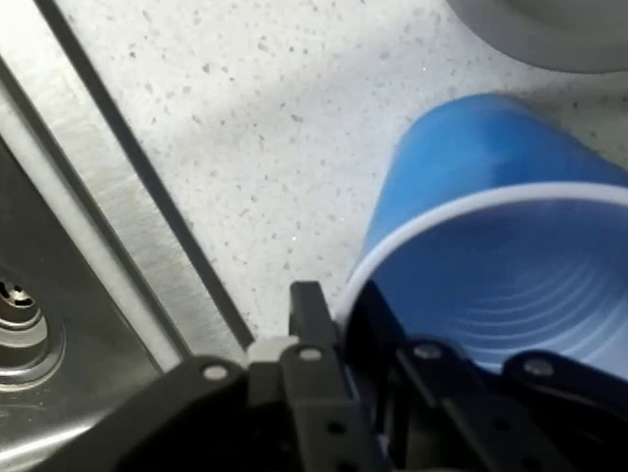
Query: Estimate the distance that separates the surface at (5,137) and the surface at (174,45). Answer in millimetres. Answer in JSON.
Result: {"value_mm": 82}
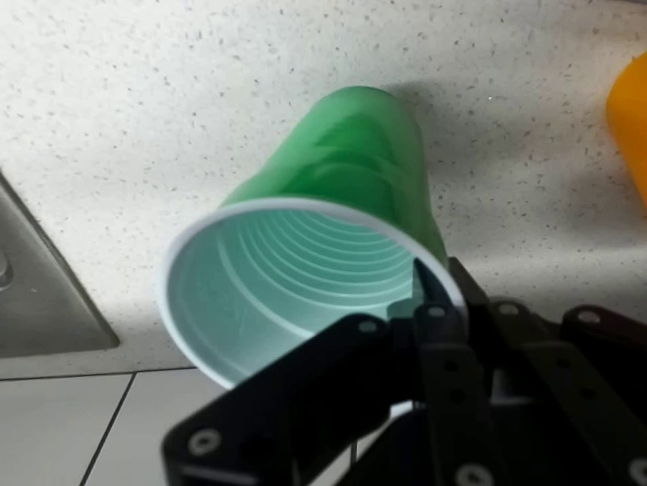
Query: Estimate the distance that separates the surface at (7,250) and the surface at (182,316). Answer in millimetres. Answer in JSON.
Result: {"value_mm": 276}
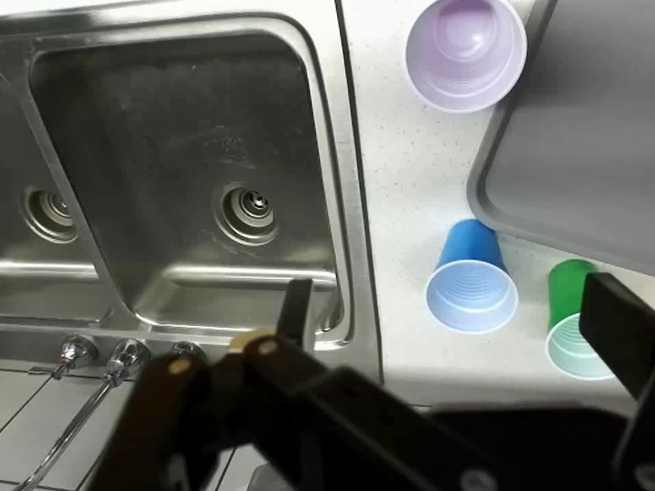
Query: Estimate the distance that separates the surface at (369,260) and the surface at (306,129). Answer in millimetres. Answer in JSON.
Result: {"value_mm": 210}
